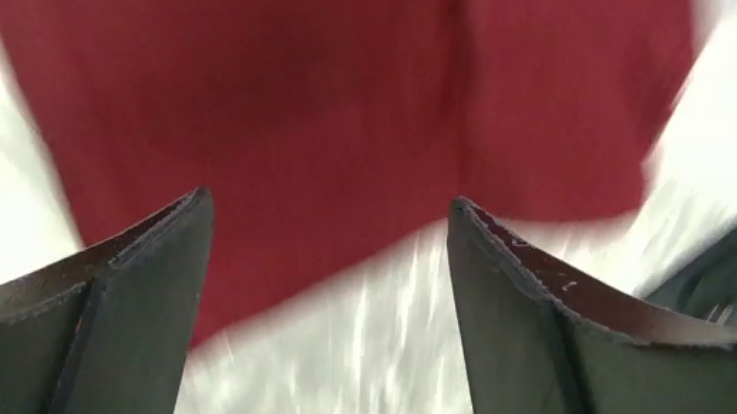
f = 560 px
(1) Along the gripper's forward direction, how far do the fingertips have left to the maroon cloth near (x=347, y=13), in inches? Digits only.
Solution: 4.7
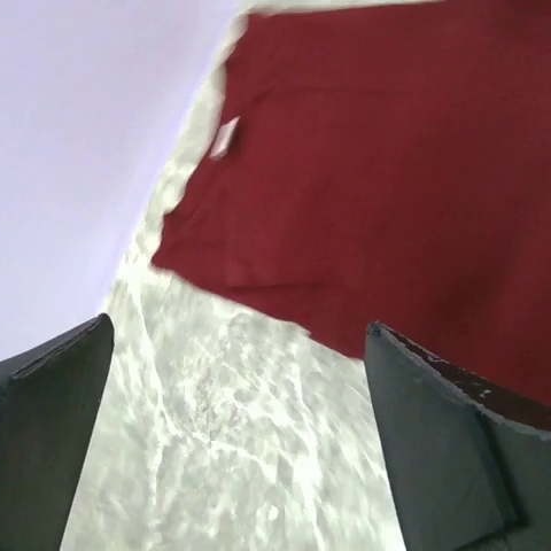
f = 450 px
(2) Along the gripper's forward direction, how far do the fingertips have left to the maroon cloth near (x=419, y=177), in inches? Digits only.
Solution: 6.9
